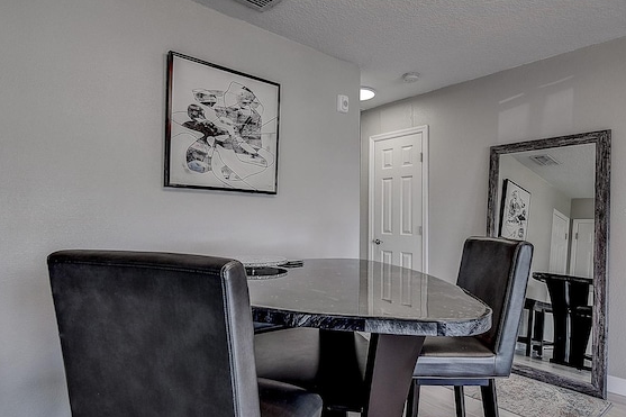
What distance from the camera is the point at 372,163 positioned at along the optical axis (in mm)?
4407

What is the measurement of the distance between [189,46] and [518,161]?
2578mm

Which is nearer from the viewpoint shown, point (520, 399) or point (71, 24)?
point (71, 24)

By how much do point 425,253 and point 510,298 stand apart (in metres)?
2.49

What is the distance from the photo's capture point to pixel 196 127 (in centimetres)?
222

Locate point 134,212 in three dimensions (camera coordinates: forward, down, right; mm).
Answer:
(2004, 23, -914)

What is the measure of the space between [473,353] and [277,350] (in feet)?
2.29

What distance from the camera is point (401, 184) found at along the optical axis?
4.10 metres

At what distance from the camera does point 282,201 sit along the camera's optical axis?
267cm

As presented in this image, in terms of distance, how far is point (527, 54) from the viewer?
2.96m

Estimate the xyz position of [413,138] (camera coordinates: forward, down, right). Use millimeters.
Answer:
(4000, -698, 1002)

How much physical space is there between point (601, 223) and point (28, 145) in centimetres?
334

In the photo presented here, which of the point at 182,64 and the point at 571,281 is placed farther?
the point at 571,281

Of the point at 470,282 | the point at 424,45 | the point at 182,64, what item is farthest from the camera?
the point at 424,45

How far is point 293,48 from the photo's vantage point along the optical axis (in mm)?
2752

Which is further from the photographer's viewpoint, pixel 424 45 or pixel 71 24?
pixel 424 45

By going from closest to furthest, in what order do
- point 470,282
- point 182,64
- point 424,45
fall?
point 470,282
point 182,64
point 424,45

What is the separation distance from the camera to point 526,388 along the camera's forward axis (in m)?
2.71

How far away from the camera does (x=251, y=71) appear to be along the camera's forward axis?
251cm

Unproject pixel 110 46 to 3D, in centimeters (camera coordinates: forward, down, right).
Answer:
(194, -80, -100)

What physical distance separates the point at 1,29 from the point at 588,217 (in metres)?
3.49

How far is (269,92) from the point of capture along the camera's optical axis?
2.57m

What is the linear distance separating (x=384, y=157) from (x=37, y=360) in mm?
3474
